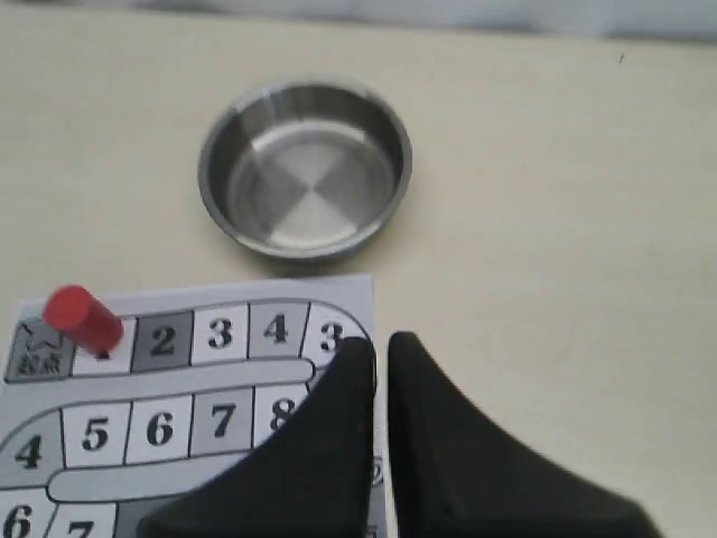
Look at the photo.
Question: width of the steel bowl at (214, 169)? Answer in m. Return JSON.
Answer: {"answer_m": 0.176}

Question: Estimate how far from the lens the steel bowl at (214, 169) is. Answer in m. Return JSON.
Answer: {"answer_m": 0.476}

